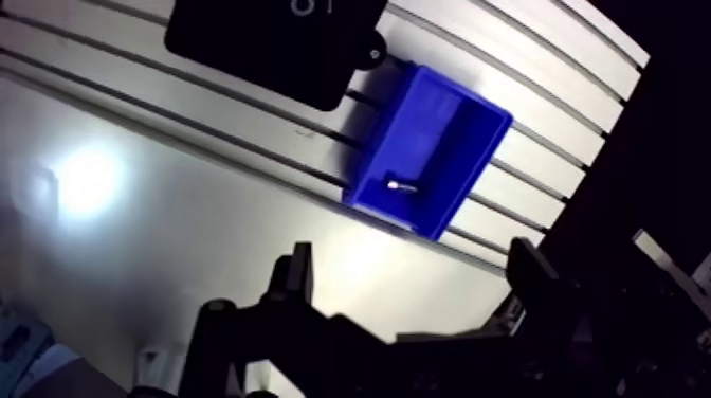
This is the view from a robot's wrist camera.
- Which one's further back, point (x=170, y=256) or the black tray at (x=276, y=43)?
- Point (x=170, y=256)
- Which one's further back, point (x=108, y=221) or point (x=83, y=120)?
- Point (x=108, y=221)
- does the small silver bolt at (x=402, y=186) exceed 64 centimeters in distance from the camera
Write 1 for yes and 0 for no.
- 0
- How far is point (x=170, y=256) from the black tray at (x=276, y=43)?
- About 31.0 centimeters
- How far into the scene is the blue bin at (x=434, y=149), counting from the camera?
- About 44.0 centimeters
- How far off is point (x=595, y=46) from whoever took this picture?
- About 37.1 centimeters
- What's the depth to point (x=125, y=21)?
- About 37.7 centimeters
